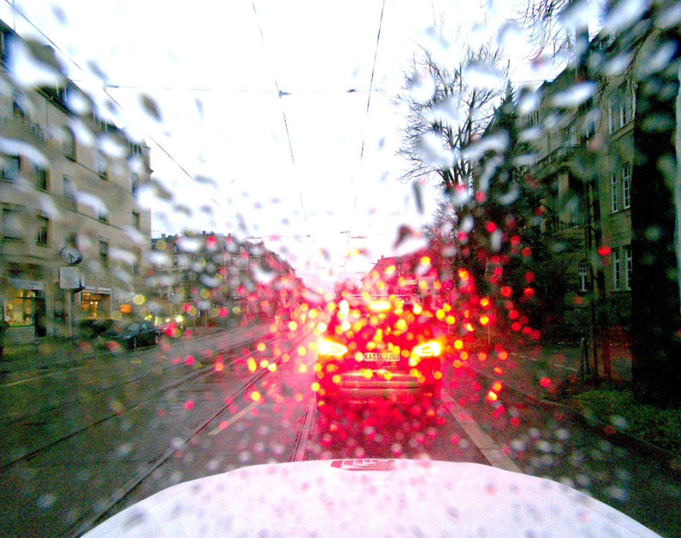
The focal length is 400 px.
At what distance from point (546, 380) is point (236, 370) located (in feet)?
24.8

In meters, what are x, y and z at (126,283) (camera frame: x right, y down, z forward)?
(-17.93, 1.31, 34.20)

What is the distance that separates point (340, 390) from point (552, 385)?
190 inches

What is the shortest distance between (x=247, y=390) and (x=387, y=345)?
3.75 m

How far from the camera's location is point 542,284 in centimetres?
1572

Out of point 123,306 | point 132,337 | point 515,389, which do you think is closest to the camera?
point 515,389

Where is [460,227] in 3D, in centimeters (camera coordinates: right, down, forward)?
(451, -147, 1471)

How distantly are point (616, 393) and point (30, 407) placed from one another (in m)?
9.65

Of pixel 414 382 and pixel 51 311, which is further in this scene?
pixel 51 311

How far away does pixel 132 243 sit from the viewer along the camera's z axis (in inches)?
1418

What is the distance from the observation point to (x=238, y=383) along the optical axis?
855 cm

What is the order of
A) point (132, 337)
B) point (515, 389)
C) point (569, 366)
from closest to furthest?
point (515, 389), point (569, 366), point (132, 337)

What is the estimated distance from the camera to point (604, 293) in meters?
6.36

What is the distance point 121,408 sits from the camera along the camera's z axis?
21.9 ft

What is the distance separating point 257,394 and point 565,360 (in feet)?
27.6

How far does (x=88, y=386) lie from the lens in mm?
8870

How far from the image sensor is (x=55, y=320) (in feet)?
84.7

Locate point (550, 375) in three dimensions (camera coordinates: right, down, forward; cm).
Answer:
(481, 240, 861)

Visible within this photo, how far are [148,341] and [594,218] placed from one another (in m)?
21.2

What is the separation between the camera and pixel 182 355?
15.6 meters

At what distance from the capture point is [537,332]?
52.6 ft

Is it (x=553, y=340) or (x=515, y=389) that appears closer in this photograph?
(x=515, y=389)

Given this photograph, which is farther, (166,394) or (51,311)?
(51,311)
